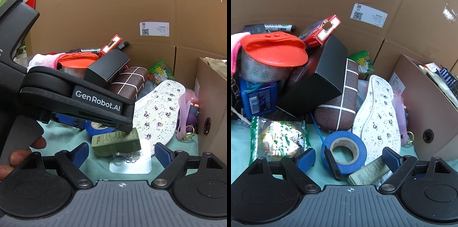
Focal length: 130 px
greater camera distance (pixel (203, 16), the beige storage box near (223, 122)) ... pixel (203, 16)
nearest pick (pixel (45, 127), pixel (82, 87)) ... pixel (82, 87)
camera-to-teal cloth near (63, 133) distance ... 22 centimetres
